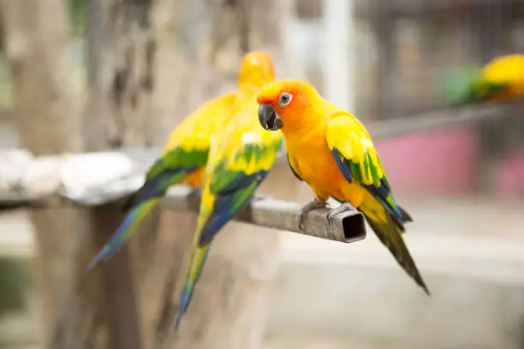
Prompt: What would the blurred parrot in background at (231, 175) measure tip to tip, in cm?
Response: 28.0

